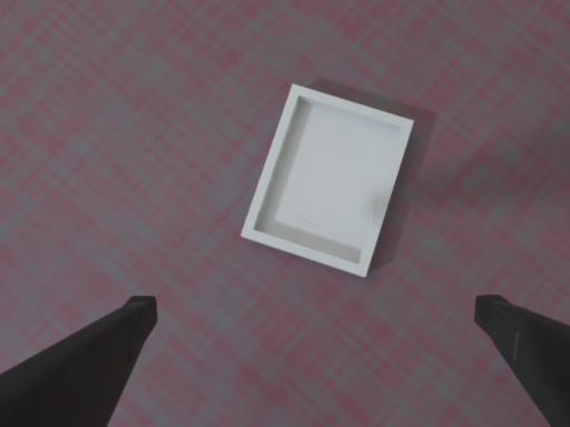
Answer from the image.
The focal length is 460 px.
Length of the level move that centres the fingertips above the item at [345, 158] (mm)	53
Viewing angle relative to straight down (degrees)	7
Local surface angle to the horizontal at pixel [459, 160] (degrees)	0
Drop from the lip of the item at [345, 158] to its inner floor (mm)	8
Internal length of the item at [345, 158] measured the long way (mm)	64
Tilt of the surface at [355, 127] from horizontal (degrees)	0
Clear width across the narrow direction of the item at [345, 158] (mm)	48
